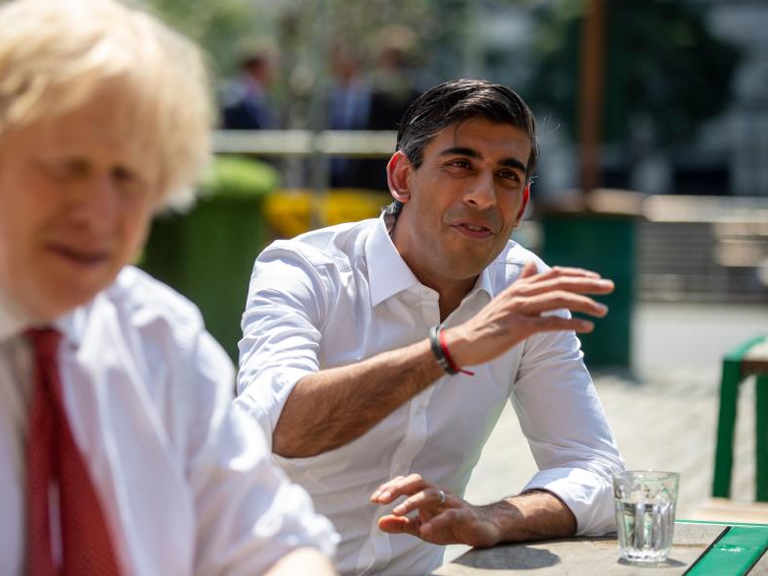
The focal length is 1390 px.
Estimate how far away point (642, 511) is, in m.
2.350
